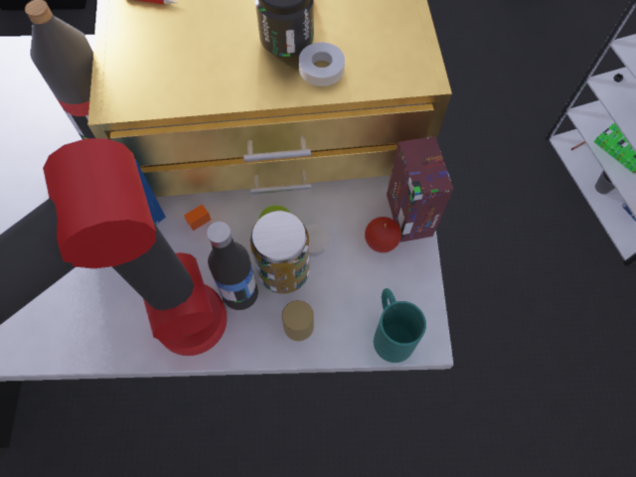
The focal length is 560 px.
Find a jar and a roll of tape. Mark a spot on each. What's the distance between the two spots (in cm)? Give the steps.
Jar: at (280, 251), depth ≈ 81.6 cm
Roll of tape: at (321, 74), depth ≈ 83.2 cm
Offset across the image ≈ 26.9 cm
Depth offset = 83.2 - 81.6 = 1.6 cm
Distance = √(offset across the image² + depth offset²) = √(26.9² + 1.6²) = 26.9 cm
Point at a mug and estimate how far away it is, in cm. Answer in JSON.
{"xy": [398, 328], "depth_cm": 90.6}
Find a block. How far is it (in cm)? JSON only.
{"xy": [197, 217], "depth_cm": 96.6}
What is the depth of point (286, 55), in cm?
86.1
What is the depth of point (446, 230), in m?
2.02
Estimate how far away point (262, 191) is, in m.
0.95
